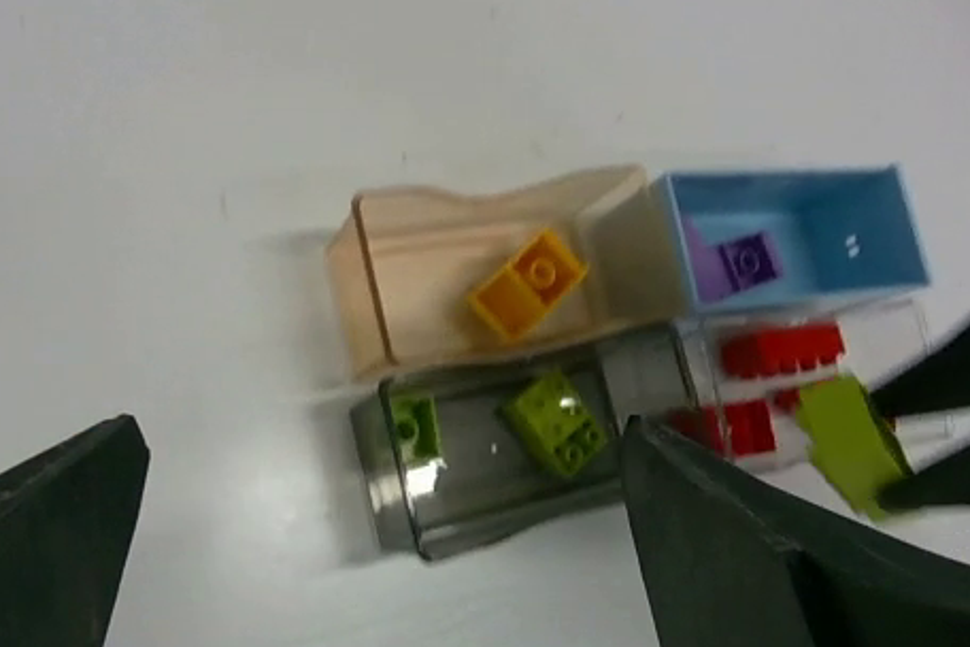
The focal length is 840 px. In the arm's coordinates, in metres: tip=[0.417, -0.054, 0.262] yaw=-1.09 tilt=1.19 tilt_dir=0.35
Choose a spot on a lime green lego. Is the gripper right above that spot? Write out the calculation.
Lime green lego: at (562, 435)
Going straight down, the gripper lands at: (217, 528)
Offset right in the image: about 0.167 m
Offset up in the image: about 0.047 m
Image right, in the arm's axes = (cos(yaw), sin(yaw)) = (cos(-1.09), sin(-1.09)) = (0.462, -0.887)
Image up, in the arm's axes = (-sin(yaw), cos(yaw)) = (0.887, 0.462)
Move = offset right * image right + offset up * image up = 0.167 * (0.462, -0.887) + 0.047 * (0.887, 0.462) = (0.119, -0.126) m
Target = tip + move = (0.417, -0.054) + (0.119, -0.126) = (0.536, -0.180) m
Distance to move = sqrt(0.119^2 + (-0.126)^2) = 0.173 m
Lined up (within 0.02 m)? 0.173 >= 0.02, so no
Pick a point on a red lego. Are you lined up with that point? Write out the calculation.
Red lego: at (779, 350)
Going straight down, the gripper lands at: (217, 528)
Offset right in the image: about 0.302 m
Offset up in the image: about 0.101 m
Image right, in the arm's axes = (cos(yaw), sin(yaw)) = (cos(-1.09), sin(-1.09)) = (0.462, -0.887)
Image up, in the arm's axes = (-sin(yaw), cos(yaw)) = (0.887, 0.462)
Move = offset right * image right + offset up * image up = 0.302 * (0.462, -0.887) + 0.101 * (0.887, 0.462) = (0.229, -0.221) m
Target = tip + move = (0.417, -0.054) + (0.229, -0.221) = (0.646, -0.275) m
Distance to move = sqrt(0.229^2 + (-0.221)^2) = 0.318 m
Lined up (within 0.02 m)? 0.318 >= 0.02, so no
